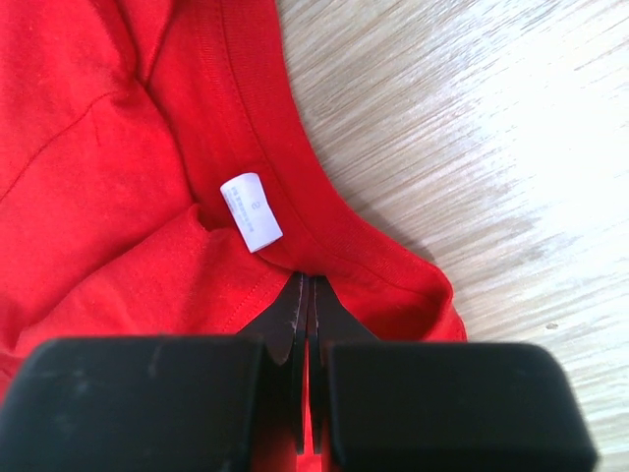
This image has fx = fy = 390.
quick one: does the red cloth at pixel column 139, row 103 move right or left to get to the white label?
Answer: right
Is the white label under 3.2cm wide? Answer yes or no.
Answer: Yes
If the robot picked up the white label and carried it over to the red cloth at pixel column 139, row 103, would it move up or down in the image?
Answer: up
